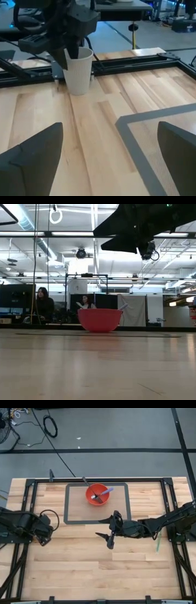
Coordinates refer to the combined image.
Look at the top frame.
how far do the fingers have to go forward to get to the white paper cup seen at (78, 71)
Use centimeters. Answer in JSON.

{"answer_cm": 32.6}

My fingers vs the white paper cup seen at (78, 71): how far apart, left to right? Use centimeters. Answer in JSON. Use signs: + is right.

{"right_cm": -5.0}

